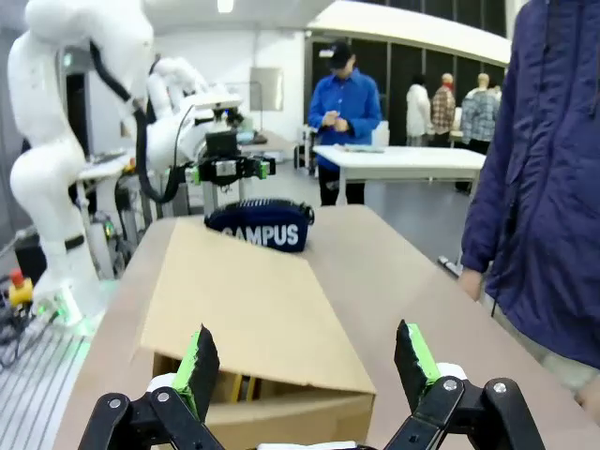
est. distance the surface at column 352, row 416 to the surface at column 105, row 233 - 230 centimeters
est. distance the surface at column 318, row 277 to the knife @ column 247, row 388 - 28 centimeters
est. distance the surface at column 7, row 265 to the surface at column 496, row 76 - 895 centimeters
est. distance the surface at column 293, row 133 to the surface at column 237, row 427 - 610 centimeters
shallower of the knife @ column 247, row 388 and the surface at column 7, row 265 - the knife @ column 247, row 388
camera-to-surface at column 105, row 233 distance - 208 centimeters
